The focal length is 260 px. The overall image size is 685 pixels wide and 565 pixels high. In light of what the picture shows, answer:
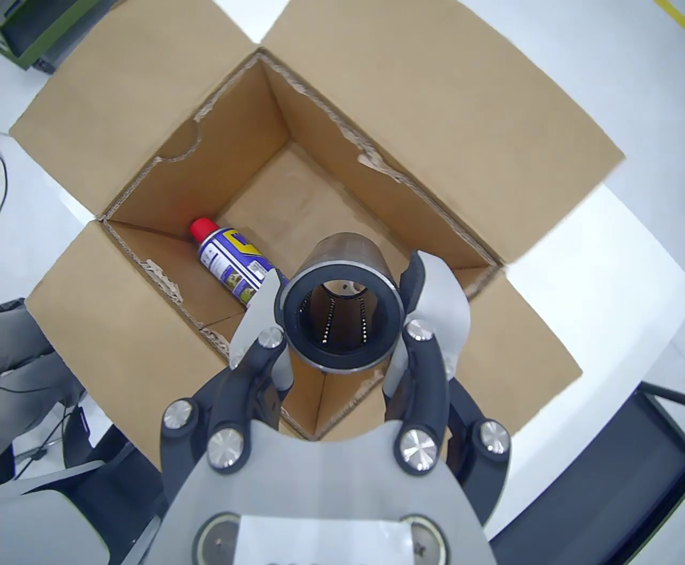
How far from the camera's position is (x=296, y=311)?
0.102m

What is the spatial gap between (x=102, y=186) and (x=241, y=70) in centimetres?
17.5

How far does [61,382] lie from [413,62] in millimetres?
928

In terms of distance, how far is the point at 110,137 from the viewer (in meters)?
0.229

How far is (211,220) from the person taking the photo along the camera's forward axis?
38.7 centimetres

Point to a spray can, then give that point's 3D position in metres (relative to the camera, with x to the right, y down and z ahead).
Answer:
(233, 259), at (-0.126, -0.018, 0.322)

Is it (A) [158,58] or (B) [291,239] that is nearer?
(A) [158,58]

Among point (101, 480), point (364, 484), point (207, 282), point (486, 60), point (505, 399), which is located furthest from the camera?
point (101, 480)

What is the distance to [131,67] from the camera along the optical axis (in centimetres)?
21.9

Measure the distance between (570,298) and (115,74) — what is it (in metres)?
0.618

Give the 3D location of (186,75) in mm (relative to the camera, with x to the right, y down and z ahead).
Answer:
(-138, -188, 228)

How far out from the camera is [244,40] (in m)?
0.229

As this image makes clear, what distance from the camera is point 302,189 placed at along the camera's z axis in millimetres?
381

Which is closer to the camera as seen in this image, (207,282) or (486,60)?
(486,60)

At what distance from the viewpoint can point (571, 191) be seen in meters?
0.188

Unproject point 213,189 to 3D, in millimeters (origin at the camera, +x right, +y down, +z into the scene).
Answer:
(-160, -113, 336)

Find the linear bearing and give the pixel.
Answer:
(340, 315)

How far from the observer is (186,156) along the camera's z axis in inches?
10.36

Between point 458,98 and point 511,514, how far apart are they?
58.2 cm

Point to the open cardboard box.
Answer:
(224, 150)
